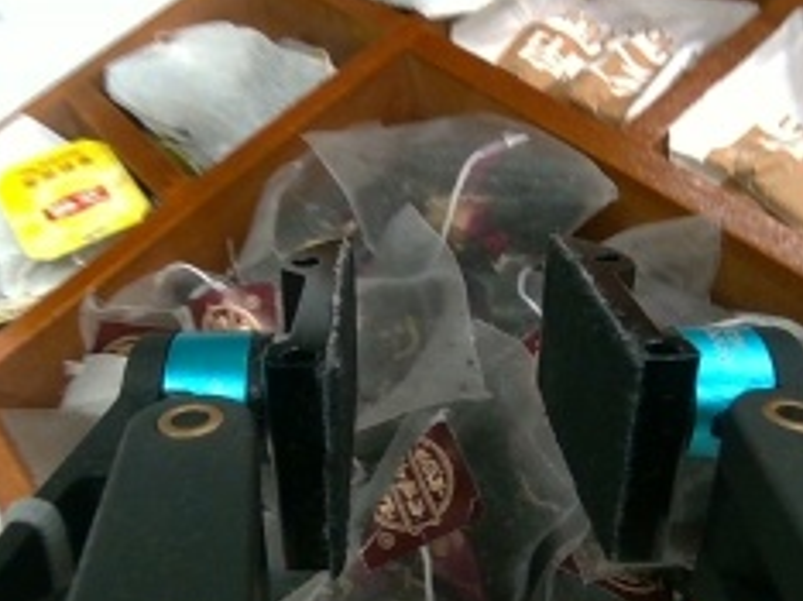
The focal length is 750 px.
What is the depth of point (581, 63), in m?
0.167
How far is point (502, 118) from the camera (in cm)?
15.5
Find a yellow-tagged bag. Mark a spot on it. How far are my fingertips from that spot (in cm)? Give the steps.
Where the fingertips would meet: pixel (449, 399), depth ≈ 11.2 cm
Yellow-tagged bag: pixel (70, 197), depth ≈ 16.8 cm
Forward = object depth - fingertip depth = 16.8 - 11.2 = 5.6 cm
Right of the fingertips ≈ -8.1 cm
Down from the fingertips ≈ -4.2 cm
Total distance = √(forward² + right² + down²) = √(5.6² + (-8.1)² + (-4.2)²) = 10.7 cm
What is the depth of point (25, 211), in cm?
16.6
